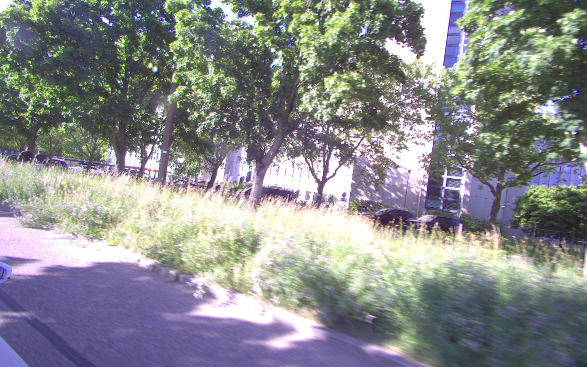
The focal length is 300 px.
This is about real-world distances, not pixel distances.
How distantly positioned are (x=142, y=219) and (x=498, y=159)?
461 inches

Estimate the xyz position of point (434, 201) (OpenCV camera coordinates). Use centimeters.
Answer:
(1446, 98, 3133)

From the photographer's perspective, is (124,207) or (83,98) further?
(83,98)

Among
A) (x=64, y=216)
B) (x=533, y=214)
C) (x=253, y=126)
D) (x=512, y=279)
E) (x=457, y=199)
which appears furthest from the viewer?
(x=457, y=199)

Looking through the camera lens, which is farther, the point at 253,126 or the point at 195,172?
the point at 195,172

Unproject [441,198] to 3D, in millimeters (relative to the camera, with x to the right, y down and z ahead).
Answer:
(15028, 724, 30945)

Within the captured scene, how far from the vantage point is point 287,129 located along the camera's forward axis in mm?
13179

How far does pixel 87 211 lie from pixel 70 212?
429mm

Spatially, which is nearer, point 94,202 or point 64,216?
point 64,216

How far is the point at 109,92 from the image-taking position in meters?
18.8

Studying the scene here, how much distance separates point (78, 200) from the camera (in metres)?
7.21

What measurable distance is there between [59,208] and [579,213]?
31928mm

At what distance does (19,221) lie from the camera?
6.46 meters

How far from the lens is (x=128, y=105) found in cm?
1973

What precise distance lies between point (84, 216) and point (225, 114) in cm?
1160

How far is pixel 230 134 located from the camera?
13.3 m

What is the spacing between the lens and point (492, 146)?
9894mm

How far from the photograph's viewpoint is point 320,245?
5.65 m

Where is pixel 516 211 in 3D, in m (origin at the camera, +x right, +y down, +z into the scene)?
(20.43, 1.78, 27.81)

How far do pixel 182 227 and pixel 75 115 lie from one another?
62.8ft

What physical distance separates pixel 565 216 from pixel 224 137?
87.1 ft

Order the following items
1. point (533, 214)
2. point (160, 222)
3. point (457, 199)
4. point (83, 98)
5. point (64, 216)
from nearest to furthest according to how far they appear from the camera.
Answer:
point (160, 222), point (64, 216), point (83, 98), point (533, 214), point (457, 199)

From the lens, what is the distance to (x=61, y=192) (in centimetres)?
792
